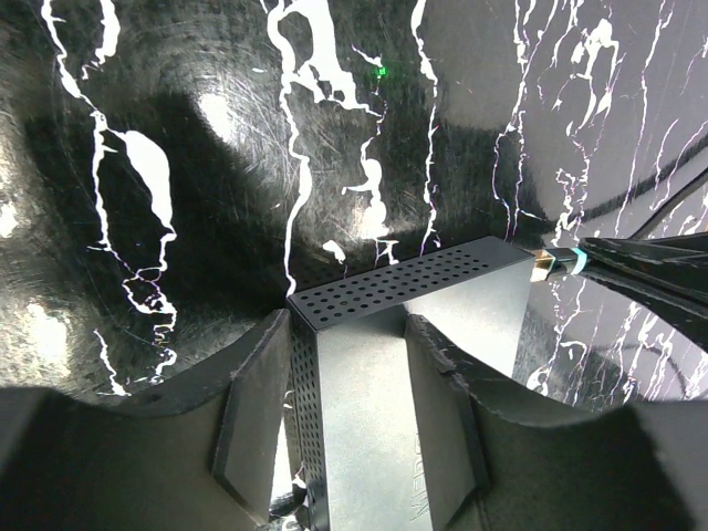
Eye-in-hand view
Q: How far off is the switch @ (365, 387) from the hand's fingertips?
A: about 0.9 inches
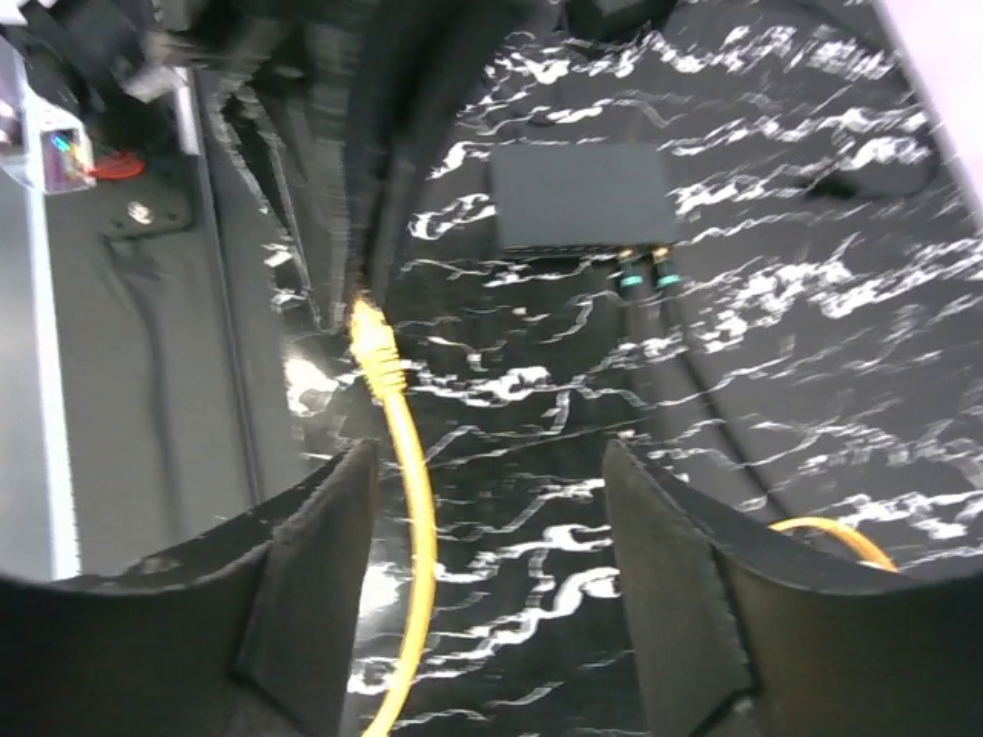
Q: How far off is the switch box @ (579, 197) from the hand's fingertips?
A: about 16.6 inches
